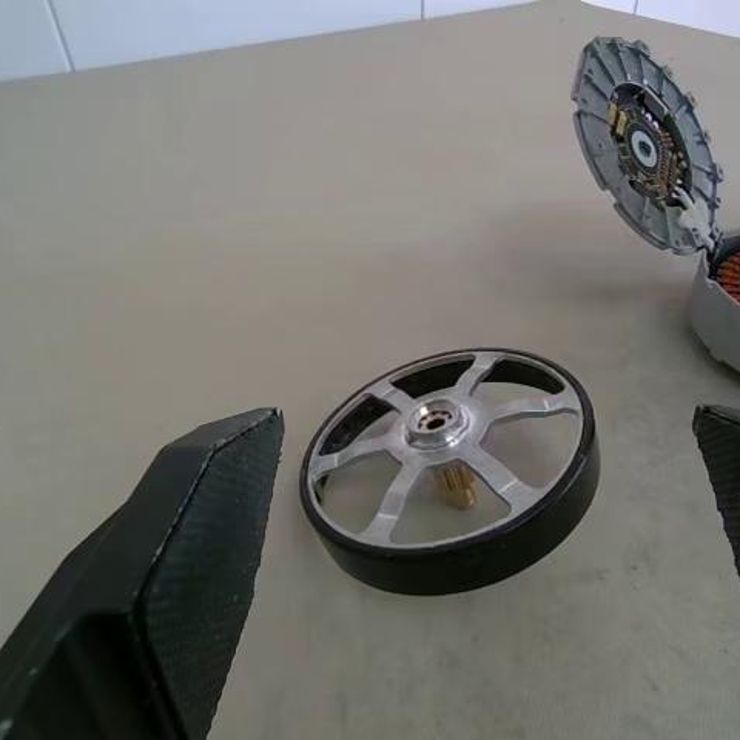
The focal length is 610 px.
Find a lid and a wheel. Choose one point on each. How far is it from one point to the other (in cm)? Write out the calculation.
Lid: pixel (642, 137), depth ≈ 22.8 cm
Wheel: pixel (437, 435), depth ≈ 16.3 cm
Offset in the image plane ≈ 13.2 cm
Depth offset = 22.8 − 16.3 = 6.5 cm
Distance = √(offset in the image plane² + depth offset²) = √(13.2² + 6.5²) = 14.7 cm
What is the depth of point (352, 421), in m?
0.183
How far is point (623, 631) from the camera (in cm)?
14.9
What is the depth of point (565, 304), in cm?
25.7
